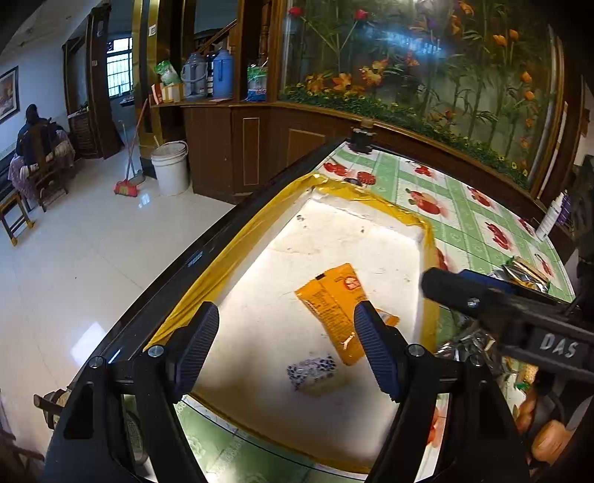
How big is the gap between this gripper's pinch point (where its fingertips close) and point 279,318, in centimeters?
7.0

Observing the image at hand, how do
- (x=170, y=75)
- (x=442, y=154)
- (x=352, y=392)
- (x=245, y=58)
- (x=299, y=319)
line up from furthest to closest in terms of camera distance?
1. (x=170, y=75)
2. (x=245, y=58)
3. (x=442, y=154)
4. (x=299, y=319)
5. (x=352, y=392)

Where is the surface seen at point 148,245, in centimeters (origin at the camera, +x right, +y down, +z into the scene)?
(-87.3, 0.6, 126.9)

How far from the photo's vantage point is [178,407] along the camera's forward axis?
12.5cm

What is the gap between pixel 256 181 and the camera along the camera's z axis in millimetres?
1552

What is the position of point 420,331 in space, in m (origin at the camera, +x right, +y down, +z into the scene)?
(0.121, 0.078, 0.170)

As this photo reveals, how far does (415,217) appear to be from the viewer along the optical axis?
10.69 inches

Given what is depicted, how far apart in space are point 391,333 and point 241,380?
122 mm

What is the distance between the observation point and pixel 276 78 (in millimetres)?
1111

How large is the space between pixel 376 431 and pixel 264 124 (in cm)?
148.1

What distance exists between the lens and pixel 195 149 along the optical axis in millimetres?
1449

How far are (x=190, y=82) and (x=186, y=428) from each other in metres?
1.66

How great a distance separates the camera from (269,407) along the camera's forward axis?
0.444 feet

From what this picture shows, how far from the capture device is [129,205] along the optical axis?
61.98 inches

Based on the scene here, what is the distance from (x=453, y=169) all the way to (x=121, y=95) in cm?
521.6

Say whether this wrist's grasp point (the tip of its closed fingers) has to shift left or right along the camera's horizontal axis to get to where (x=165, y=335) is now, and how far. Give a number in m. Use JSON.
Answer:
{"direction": "left", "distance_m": 0.082}

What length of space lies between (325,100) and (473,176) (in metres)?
0.96

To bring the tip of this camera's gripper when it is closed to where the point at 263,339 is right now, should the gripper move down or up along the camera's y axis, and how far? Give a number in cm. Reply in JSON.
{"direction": "down", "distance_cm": 4.4}

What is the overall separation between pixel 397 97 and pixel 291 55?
66.9 cm

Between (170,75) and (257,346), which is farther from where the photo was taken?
(170,75)

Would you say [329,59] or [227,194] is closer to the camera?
[329,59]

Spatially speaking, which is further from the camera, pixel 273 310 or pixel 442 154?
pixel 442 154

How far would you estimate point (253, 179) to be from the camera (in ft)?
5.03

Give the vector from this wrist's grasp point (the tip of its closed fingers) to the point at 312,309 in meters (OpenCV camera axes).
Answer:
(0.024, 0.023, 0.065)

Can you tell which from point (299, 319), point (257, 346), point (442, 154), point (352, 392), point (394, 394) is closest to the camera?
point (394, 394)

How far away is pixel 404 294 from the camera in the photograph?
0.721 feet

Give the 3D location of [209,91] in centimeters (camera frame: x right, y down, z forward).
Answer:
(-52.7, -104.7, 125.7)
